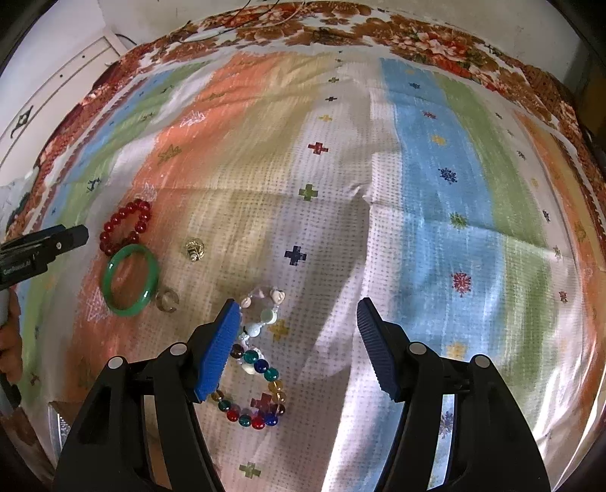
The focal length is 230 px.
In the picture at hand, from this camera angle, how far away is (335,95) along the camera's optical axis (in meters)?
0.268

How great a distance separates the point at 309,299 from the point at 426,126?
25.6cm

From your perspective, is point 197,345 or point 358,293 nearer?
point 197,345

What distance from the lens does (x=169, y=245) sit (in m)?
0.190

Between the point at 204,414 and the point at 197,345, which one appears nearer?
the point at 197,345

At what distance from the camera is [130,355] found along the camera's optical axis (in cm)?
14.6

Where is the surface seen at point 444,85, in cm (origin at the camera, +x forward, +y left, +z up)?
(30.3, -27.5, 31.4)

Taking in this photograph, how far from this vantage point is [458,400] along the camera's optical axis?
0.180ft

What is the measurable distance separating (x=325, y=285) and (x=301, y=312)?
0.084 ft

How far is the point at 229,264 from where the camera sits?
0.585ft

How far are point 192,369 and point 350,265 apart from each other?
5.09 inches

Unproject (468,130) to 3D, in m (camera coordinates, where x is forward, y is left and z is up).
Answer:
(0.242, -0.242, 0.172)

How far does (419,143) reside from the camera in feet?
0.722

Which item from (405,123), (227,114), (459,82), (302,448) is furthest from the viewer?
(459,82)

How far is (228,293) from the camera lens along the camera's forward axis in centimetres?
16.9

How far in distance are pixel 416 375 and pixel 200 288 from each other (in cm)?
16.2

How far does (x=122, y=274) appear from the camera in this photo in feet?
0.595
